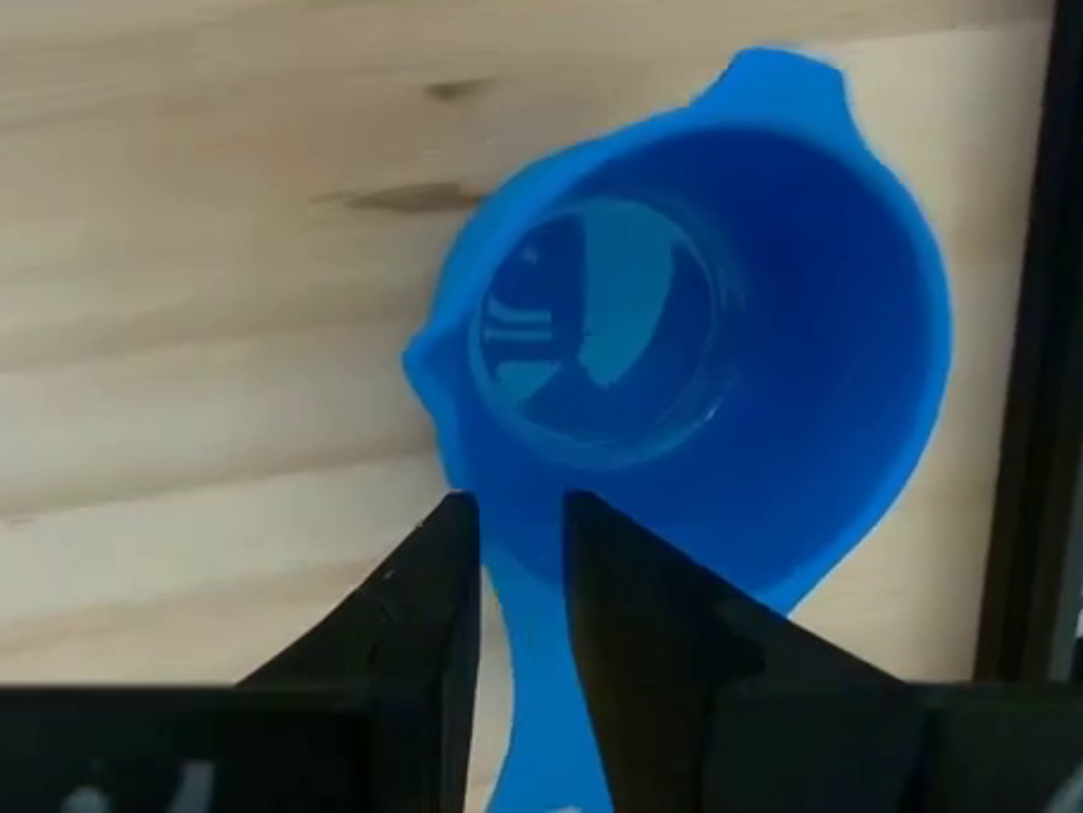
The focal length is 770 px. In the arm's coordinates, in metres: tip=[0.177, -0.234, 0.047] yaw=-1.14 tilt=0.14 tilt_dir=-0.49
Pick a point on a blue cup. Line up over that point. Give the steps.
Blue cup: pixel (700, 313)
Where the gripper would land: (487, 437)
Error right in the image ≈ 0.049 m
Error up in the image ≈ 0.018 m
Image right, in the arm's axes = (cos(yaw), sin(yaw)) = (cos(-1.14), sin(-1.14)) = (0.418, -0.909)
Image up, in the arm's axes = (-sin(yaw), cos(yaw)) = (0.909, 0.418)
Move = error right × image right + error up × image up = 0.049 × (0.418, -0.909) + 0.018 × (0.909, 0.418) = (0.037, -0.037) m
New position = tip + move = (0.177, -0.234) + (0.037, -0.037) = (0.214, -0.271) m
Length of the move = √(0.037² + (-0.037)²) = 0.052 m
Lined up before the move (within 0.02 m)? 0.052 ≥ 0.02, so no
